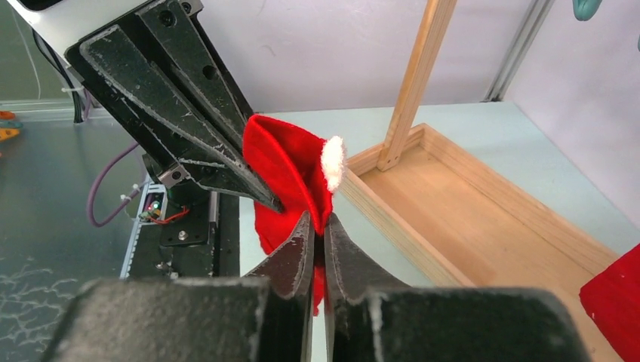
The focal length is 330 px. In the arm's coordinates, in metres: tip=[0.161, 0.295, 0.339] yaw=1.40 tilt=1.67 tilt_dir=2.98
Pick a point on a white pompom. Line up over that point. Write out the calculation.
White pompom: pixel (334, 150)
Where the gripper would land: (319, 217)
Offset right in the picture ≈ 0.005 m
Offset up in the picture ≈ 0.011 m
Picture right, in the arm's axes = (cos(yaw), sin(yaw)) = (cos(1.40), sin(1.40)) = (0.170, 0.985)
Picture up, in the arm's axes = (-sin(yaw), cos(yaw)) = (-0.985, 0.170)
Move = offset right × picture right + offset up × picture up = 0.005 × (0.170, 0.985) + 0.011 × (-0.985, 0.170) = (-0.010, 0.007) m
New position = tip + move = (0.161, 0.295) + (-0.010, 0.007) = (0.151, 0.302) m
Distance to move = √((-0.010)² + 0.007²) = 0.012 m
Already lined up (within 0.02 m)? 0.012 < 0.02, so yes
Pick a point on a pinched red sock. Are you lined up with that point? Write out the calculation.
Pinched red sock: pixel (296, 160)
Where the gripper would land: (319, 217)
Offset right in the picture ≈ -0.011 m
Offset up in the picture ≈ 0.016 m
Picture right, in the arm's axes = (cos(yaw), sin(yaw)) = (cos(1.40), sin(1.40)) = (0.170, 0.985)
Picture up, in the arm's axes = (-sin(yaw), cos(yaw)) = (-0.985, 0.170)
Move = offset right × picture right + offset up × picture up = -0.011 × (0.170, 0.985) + 0.016 × (-0.985, 0.170) = (-0.018, -0.008) m
New position = tip + move = (0.161, 0.295) + (-0.018, -0.008) = (0.143, 0.287) m
Distance to move = √((-0.018)² + (-0.008)²) = 0.01970 m
Lined up (within 0.02 m)? 0.01970 < 0.02, so yes
